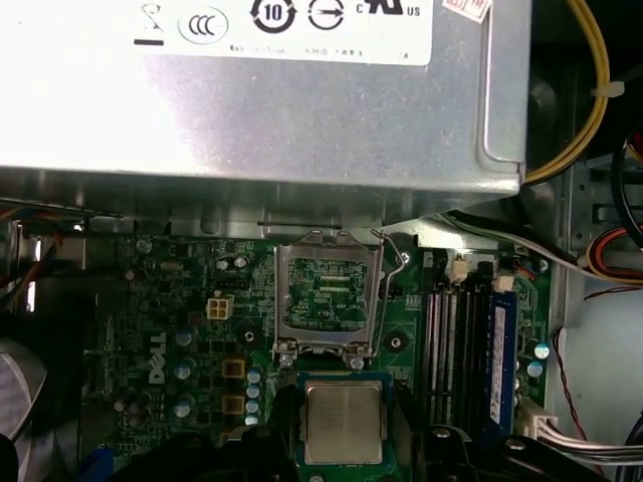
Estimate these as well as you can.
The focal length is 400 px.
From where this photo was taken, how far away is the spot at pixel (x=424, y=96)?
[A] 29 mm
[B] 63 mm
B
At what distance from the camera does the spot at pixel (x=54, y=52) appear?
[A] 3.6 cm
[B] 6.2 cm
B
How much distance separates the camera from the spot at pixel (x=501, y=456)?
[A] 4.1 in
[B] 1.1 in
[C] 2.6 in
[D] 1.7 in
A
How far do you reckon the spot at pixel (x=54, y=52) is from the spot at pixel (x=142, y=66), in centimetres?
1.4 cm
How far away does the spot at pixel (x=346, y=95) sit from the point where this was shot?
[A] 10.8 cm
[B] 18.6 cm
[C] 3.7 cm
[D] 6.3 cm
D
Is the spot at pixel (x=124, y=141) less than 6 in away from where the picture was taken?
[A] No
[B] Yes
B
